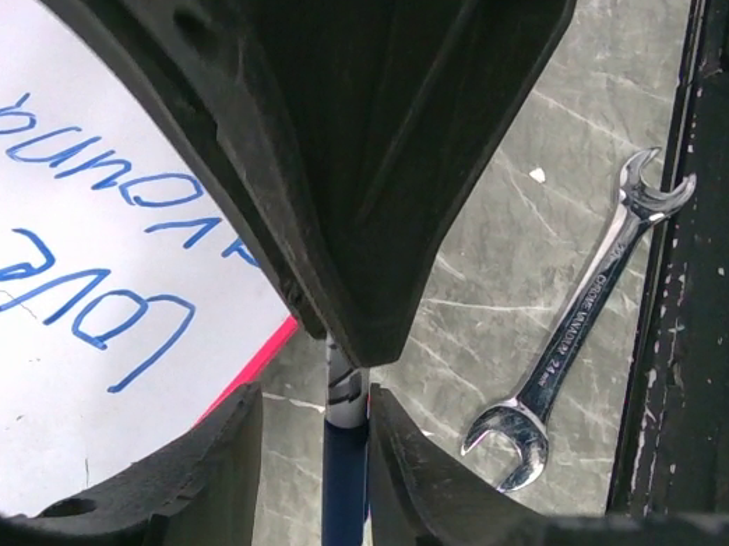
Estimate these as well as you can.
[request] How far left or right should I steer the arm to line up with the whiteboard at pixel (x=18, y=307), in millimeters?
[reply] 127 mm left, approximately.
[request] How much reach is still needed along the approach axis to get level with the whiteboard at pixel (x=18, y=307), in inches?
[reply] It's 3.1 in.
